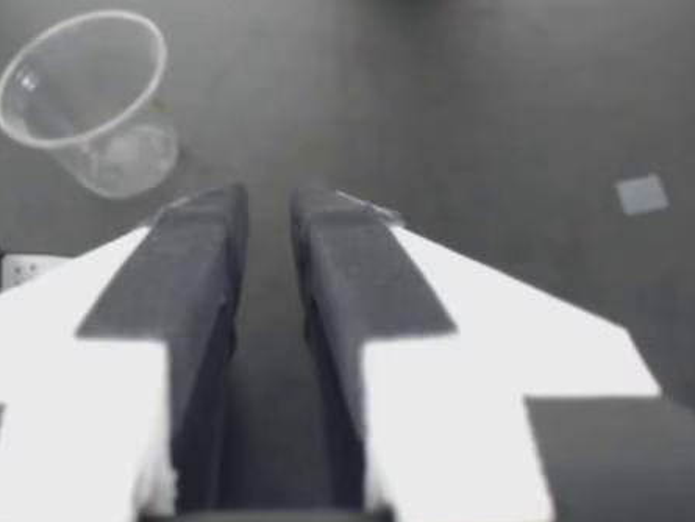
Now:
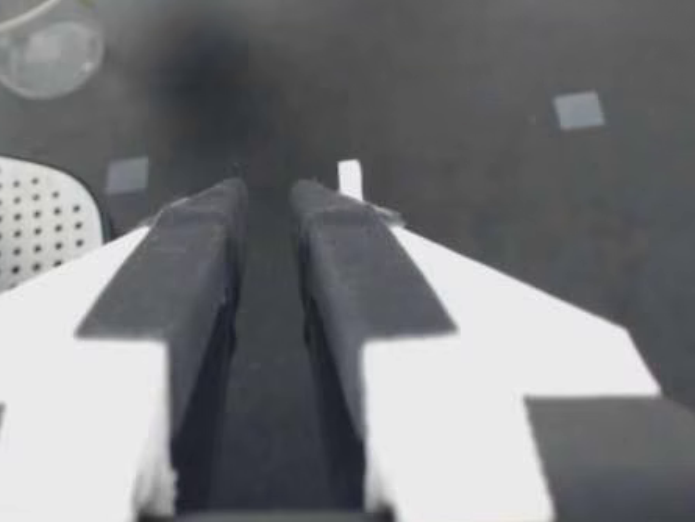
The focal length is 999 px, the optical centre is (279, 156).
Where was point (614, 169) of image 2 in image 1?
[679, 250]
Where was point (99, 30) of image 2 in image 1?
[172, 131]
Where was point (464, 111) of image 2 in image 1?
[528, 198]
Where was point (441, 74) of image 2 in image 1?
[503, 161]
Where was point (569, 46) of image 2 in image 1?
[627, 128]
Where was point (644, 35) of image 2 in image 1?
out of view
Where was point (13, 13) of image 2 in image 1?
[91, 118]
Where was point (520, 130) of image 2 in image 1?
[584, 214]
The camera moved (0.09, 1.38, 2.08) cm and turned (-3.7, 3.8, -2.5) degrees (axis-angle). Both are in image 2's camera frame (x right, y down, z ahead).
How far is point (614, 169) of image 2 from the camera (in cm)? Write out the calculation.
Match in image 1: (679, 250)
Lens distortion: small
Corrected for the turn = (679, 250) rotated by (3.7, -3.8, 2.5) degrees = (600, 199)
Disparity in y = 199 - 169 = 30 px
Pixels from centre = 199 - 156 = 43 px
Depth = (focal length * move down - pixels from centre * move ahead) / disparity = (999 * 1.38 - 43 * 2.08) / 30 = (1378.62 - 89.44) / 30 = 1289.18 / 30 = 43.0 cm
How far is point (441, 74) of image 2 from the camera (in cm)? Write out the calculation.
Match in image 1: (503, 161)
Lens distortion: small
Corrected for the turn = (503, 161) rotated by (3.7, -3.8, 2.5) degrees = (436, 105)
Disparity in y = 105 - 74 = 31 px
Pixels from centre = 105 - 156 = -51 px
Depth = (focal length * move down - pixels from centre * move ahead) / disparity = (999 * 1.38 - (-51) * 2.08) / 31 = (1378.62 - (-106.08)) / 31 = 1484.7 / 31 = 47.9 cm
